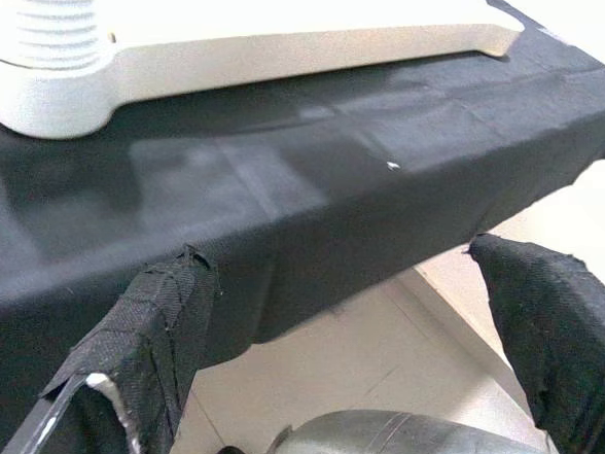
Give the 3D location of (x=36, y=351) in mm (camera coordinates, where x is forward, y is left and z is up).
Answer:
(164, 102, -48)

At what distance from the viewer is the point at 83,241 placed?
0.545 ft

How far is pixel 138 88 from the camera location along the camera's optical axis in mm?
219

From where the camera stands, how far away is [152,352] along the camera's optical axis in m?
0.07

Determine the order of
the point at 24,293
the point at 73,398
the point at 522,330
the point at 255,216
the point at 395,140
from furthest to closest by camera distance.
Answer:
the point at 395,140
the point at 255,216
the point at 24,293
the point at 522,330
the point at 73,398

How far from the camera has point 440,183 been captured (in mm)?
263

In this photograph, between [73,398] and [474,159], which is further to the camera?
[474,159]

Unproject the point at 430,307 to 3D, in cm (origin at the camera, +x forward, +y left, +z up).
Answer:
(99.4, -30.7, -19.2)

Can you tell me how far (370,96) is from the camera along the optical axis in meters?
0.29

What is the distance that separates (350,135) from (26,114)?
0.543 feet

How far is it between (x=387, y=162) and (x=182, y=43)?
0.13 meters

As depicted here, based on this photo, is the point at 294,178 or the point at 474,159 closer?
the point at 294,178

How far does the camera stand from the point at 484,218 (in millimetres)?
347

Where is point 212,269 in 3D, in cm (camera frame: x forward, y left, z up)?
(10.2, 2.2, -1.0)

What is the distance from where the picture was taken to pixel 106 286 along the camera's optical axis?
163mm

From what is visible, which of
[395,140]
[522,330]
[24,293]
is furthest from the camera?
[395,140]

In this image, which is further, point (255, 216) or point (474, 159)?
point (474, 159)

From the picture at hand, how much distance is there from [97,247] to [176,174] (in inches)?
2.03

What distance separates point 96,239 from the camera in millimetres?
168

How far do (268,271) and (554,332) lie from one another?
0.493ft

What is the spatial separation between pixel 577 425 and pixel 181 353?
0.230 feet

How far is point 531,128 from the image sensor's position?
0.32 meters

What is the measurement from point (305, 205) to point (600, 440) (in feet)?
0.53
